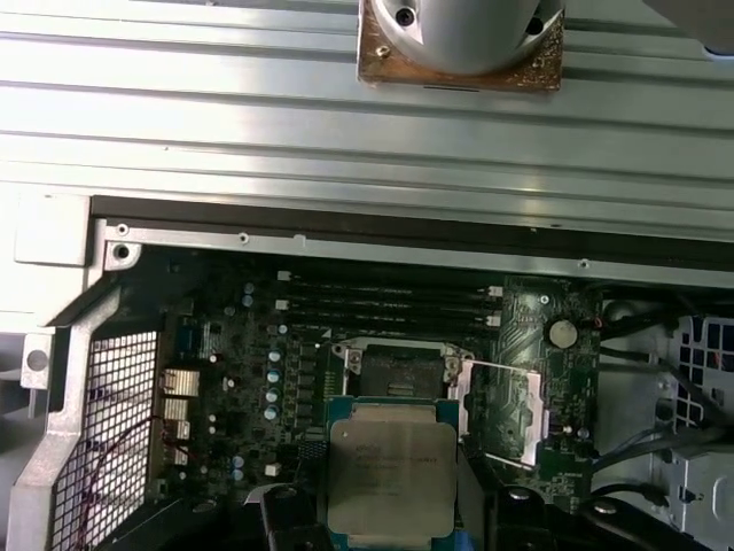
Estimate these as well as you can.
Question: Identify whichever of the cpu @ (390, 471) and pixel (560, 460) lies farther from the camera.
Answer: Pixel (560, 460)

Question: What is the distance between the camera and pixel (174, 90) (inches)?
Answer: Approx. 14.2 inches

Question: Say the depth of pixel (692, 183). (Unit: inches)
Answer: Approx. 14.0 inches

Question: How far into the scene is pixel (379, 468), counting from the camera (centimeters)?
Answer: Approx. 15.2 centimeters

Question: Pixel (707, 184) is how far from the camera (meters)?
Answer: Approx. 0.356 meters

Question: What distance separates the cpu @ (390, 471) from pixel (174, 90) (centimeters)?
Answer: Approx. 34.0 centimeters

